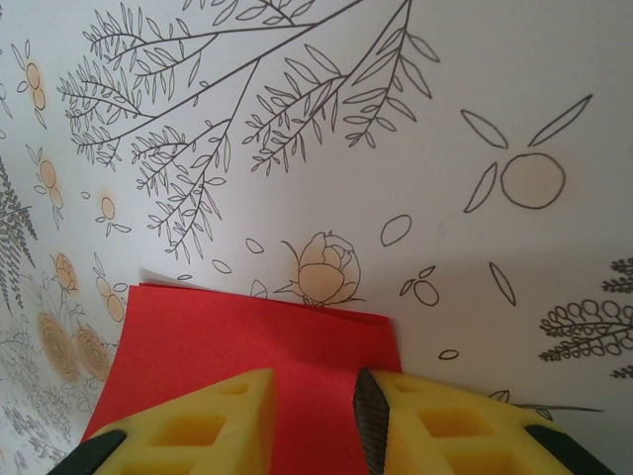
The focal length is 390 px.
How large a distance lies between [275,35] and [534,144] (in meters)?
0.056

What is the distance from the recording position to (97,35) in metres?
0.114

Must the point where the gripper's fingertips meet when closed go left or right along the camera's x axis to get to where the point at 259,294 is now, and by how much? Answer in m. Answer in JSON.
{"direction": "left", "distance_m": 0.017}

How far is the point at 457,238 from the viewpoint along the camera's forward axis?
0.233ft

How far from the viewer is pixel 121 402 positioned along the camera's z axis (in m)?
0.152

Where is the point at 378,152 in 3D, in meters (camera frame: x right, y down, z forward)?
(0.011, -0.016, 0.075)

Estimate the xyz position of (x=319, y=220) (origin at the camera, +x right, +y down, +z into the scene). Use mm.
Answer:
(0, -4, 87)

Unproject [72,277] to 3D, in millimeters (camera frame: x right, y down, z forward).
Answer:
(-109, 18, 169)

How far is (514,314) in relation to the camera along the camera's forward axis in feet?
0.226

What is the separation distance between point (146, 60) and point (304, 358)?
0.300 ft

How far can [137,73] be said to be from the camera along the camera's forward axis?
0.109 meters

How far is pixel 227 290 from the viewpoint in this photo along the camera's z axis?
0.111m

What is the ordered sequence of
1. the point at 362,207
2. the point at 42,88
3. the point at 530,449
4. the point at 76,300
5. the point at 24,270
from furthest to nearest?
the point at 24,270 > the point at 76,300 > the point at 42,88 > the point at 362,207 > the point at 530,449

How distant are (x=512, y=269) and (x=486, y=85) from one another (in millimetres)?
31

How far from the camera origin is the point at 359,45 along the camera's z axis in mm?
72

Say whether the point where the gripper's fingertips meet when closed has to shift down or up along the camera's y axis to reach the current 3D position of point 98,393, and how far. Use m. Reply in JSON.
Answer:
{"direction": "down", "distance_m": 0.041}

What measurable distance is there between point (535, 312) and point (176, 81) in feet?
0.324

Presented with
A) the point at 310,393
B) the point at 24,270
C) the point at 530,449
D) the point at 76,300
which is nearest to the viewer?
the point at 530,449

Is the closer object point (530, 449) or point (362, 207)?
point (530, 449)

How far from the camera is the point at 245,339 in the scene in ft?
0.365

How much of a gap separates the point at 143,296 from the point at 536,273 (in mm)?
121

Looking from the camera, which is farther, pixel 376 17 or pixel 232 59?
pixel 232 59

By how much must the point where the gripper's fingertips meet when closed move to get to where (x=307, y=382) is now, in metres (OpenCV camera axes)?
(-0.004, 0.003, 0.008)

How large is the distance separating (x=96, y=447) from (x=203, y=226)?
6.3 centimetres

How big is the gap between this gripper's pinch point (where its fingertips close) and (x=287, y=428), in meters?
0.026

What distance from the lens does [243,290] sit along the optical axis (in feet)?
0.353

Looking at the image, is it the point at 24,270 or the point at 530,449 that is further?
the point at 24,270
